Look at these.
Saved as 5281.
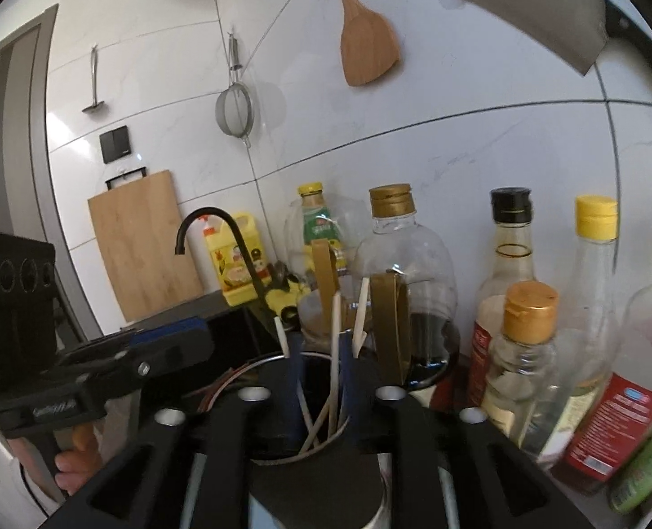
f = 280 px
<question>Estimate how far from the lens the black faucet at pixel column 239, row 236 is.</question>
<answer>0.612 m.</answer>
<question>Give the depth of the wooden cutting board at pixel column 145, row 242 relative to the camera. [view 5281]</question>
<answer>0.613 m.</answer>
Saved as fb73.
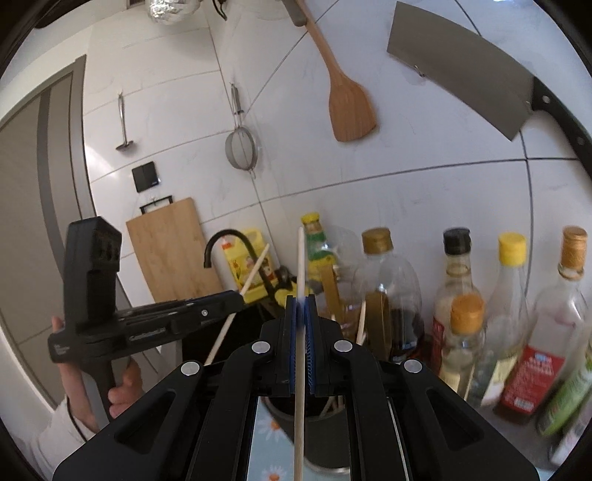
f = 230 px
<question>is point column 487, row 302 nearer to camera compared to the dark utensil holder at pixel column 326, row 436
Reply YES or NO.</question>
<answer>NO.</answer>
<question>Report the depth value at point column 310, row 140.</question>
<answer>0.416 m.</answer>
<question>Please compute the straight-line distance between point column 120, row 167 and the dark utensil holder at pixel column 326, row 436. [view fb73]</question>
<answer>0.887 m.</answer>
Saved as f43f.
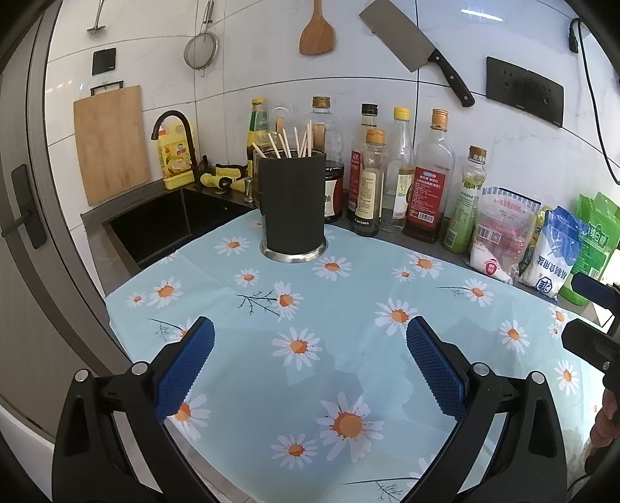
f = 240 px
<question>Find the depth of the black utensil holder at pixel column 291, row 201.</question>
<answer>0.333 m.</answer>
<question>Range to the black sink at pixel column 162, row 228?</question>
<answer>0.729 m.</answer>
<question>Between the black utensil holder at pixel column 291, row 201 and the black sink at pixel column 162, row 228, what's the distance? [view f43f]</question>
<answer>0.632 m.</answer>
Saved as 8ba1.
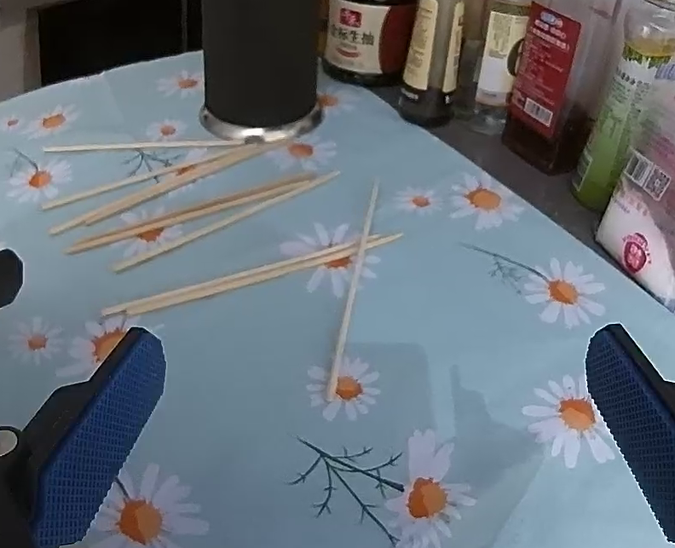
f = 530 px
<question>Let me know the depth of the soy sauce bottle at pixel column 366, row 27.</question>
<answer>0.491 m.</answer>
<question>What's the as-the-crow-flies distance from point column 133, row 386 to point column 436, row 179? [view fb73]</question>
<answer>0.379 m.</answer>
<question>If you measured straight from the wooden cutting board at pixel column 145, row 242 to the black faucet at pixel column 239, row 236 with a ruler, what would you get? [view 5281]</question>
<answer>0.273 m.</answer>
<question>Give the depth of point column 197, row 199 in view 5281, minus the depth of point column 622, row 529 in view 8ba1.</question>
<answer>0.474 m.</answer>
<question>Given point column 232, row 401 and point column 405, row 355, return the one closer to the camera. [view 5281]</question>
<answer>Point column 232, row 401.</answer>
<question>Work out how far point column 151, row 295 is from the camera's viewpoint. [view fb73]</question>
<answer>0.662 m.</answer>
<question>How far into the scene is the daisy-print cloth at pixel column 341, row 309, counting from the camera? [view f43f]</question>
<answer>0.295 m.</answer>
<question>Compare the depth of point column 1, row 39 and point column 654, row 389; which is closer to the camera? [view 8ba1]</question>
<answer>Point column 654, row 389.</answer>
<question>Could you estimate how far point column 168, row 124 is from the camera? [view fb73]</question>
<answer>0.639 m.</answer>
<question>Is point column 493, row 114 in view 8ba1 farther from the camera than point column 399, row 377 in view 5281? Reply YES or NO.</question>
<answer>YES.</answer>
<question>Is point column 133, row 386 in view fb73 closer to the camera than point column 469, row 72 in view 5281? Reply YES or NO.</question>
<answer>YES.</answer>
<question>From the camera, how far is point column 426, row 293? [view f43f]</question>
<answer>0.317 m.</answer>
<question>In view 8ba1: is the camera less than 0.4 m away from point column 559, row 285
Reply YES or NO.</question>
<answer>YES.</answer>
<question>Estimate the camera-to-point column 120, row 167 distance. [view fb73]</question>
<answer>0.581 m.</answer>
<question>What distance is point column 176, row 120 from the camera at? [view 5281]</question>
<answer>0.613 m.</answer>
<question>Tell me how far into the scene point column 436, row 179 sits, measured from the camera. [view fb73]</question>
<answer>0.231 m.</answer>
